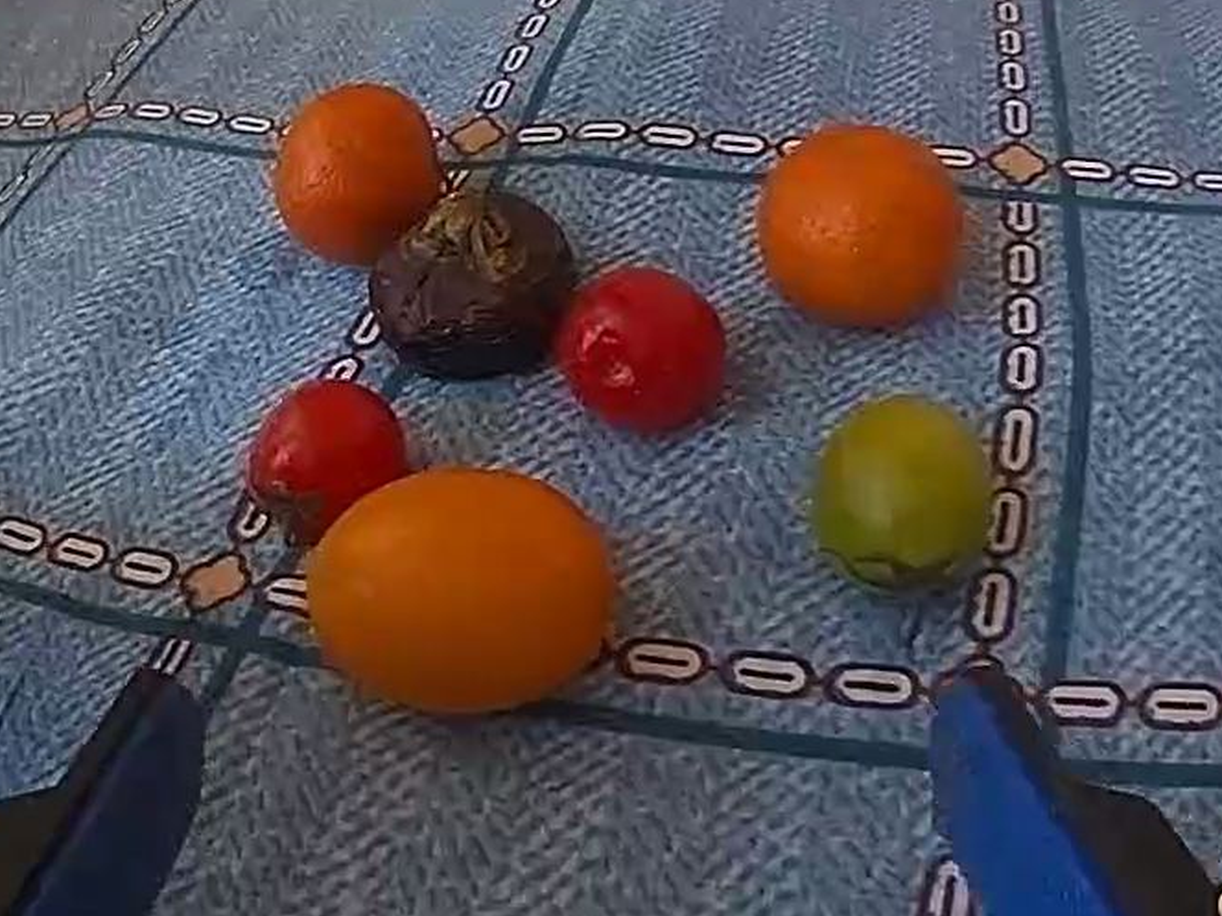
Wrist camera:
From the camera's view, would pushing the dark round fruit at 472,292 on its left side make it slide toward the green fruit at 902,474?
Answer: yes
Cropping away the upper part of the picture bit by bit, which of the green fruit at 902,474 or the orange fruit at 861,209 is the last to remain?
Answer: the green fruit
If the green fruit at 902,474 and the dark round fruit at 472,292 swapped places, would the green fruit at 902,474 end up farther left in the picture?
Answer: yes
In a horizontally flipped print of this photo, which half, right or left, should you tell a friend to check for the orange fruit at 861,209?
Answer: left
